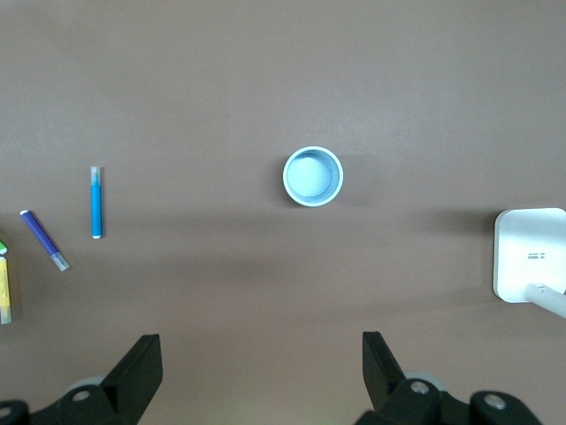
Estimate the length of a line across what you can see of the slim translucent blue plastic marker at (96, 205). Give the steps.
Real size: about 13.2 cm
Edge pixels: (96, 166), (96, 238)
Apparent size = 238 - 166 = 72 px
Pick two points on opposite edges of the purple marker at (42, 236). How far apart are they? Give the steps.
Real size: about 13.4 cm
Edge pixels: (23, 209), (66, 269)
Apparent size = sqrt((66 - 23)^2 + (269 - 209)^2) = 74 px
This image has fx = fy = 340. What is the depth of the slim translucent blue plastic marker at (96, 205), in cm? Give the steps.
Depth = focal length * real size / apparent size = 340 * 13.2 / 72 = 62.3 cm
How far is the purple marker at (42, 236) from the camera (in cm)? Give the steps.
Depth = focal length * real size / apparent size = 340 * 13.4 / 74 = 61.6 cm
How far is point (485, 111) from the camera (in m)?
0.580
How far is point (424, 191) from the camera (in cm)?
60.3
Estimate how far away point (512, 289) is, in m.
0.603
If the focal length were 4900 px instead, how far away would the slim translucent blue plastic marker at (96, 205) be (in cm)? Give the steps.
Depth = focal length * real size / apparent size = 4900 * 13.2 / 72 = 898.3 cm
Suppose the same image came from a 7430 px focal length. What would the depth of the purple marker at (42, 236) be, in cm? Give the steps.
Depth = focal length * real size / apparent size = 7430 * 13.4 / 74 = 1345.4 cm
